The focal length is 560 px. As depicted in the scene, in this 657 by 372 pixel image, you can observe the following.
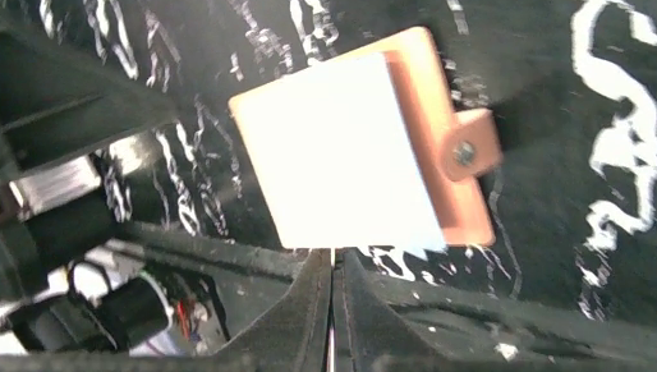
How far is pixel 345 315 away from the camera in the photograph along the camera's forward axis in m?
0.097

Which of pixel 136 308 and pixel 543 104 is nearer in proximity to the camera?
pixel 543 104

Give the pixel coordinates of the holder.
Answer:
(437,123)

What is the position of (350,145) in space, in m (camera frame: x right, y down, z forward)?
(0.011, -0.021, 0.281)

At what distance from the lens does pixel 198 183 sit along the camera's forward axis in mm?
433

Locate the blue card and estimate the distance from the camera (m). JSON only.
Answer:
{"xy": [334, 152], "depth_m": 0.293}

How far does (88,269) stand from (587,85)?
1.775 feet

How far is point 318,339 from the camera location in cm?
8.6

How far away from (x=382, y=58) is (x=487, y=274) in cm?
11.8

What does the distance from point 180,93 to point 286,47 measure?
0.417 ft

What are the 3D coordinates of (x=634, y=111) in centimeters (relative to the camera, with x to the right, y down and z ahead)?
(10.9, -2.6, 19.5)

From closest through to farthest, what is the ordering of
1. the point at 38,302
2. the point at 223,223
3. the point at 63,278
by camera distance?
the point at 223,223, the point at 38,302, the point at 63,278

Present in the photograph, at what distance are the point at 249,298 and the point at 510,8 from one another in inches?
12.86

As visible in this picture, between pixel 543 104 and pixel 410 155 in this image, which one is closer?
pixel 543 104

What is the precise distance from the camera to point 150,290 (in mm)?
540

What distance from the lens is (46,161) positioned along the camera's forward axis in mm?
252

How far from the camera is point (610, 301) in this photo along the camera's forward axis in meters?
0.230

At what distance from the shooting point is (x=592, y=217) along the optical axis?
22.1cm

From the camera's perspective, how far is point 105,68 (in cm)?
26.2
